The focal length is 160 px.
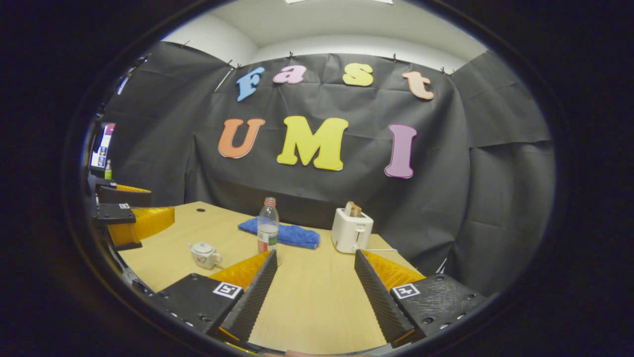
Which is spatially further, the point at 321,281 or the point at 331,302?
the point at 321,281

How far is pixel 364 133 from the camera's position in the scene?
2.538ft

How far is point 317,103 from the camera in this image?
81.6cm

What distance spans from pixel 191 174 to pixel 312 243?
1.003 m

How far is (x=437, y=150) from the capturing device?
65.6cm

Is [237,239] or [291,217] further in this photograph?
[291,217]

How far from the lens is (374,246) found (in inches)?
28.07

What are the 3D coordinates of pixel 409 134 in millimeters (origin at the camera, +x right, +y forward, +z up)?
(492, 699, 349)

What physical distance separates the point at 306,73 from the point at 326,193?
91.2cm

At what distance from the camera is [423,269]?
27.08 inches

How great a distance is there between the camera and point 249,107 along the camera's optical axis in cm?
89.6

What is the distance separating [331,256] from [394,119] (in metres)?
0.822

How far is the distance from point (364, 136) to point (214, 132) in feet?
3.283

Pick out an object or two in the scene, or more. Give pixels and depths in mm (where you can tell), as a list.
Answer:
- teapot (204, 254)
- bottle (268, 226): 418 mm

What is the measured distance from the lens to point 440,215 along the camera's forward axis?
666mm

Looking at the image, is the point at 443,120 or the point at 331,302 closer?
the point at 331,302

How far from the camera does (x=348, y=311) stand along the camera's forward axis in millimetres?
282

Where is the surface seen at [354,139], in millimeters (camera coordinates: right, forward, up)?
(205, 788, 322)
